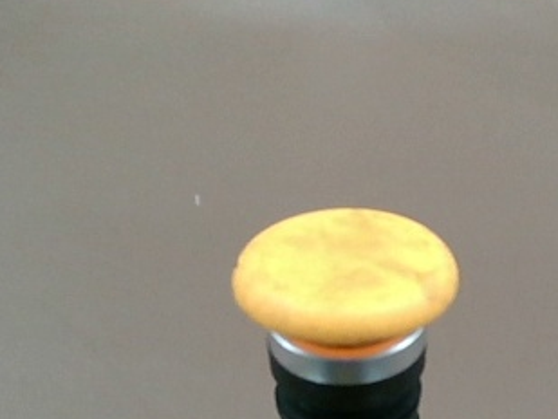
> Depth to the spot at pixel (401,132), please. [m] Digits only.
0.354
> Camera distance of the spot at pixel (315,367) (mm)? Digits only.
116
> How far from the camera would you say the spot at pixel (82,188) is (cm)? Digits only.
33.7
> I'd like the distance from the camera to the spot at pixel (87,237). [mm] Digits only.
304
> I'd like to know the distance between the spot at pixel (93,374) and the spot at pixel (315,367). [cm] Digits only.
14.1
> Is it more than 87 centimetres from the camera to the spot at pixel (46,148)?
Nope.
